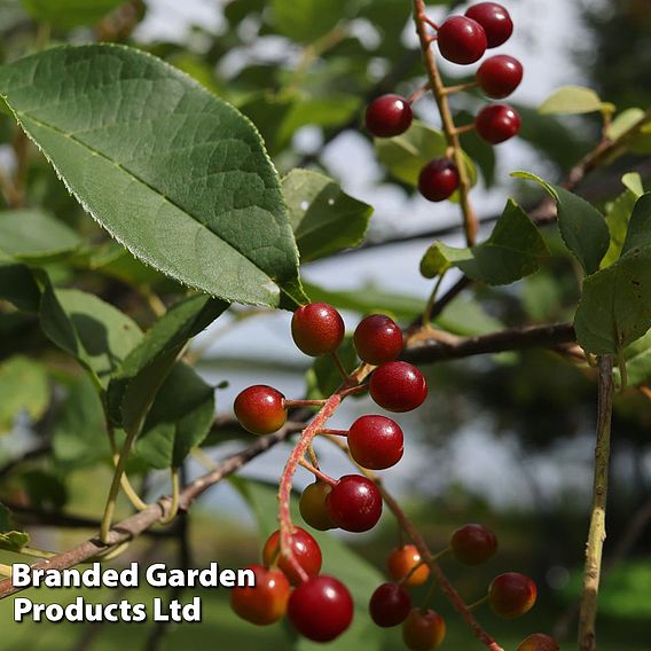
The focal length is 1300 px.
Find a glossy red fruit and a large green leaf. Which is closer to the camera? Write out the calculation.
Glossy red fruit: at (321, 609), depth ≈ 16.3 cm
Large green leaf: at (494, 252), depth ≈ 23.1 cm
Depths: 16.3 < 23.1
Closer to the camera: glossy red fruit
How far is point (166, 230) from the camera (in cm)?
20.5
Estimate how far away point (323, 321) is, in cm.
19.5
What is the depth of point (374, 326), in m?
0.199
